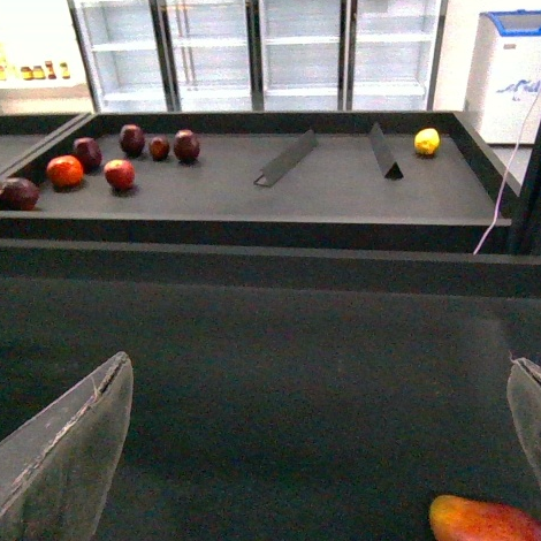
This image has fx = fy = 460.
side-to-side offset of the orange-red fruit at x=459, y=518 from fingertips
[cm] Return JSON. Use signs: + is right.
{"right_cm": 16.2}
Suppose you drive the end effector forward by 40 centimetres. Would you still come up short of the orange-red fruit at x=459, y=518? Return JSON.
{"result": false}
